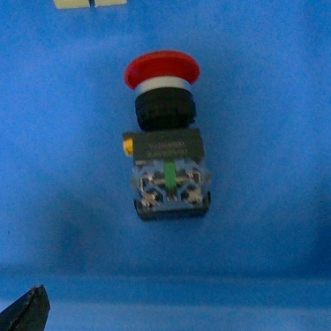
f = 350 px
Prompt: How far ahead along the tool axis is the button seen at (166, 140) from the TCP (inches)? No need to be exact.
Response: ~4 inches

Prompt: the depth at the flat blue tray seen at (3, 177) (inches)? No need to be exact.
Response: ~8 inches

Prompt: Compared with the jaws, is the flat blue tray seen at (3, 177) on the left or the right?
Response: Left

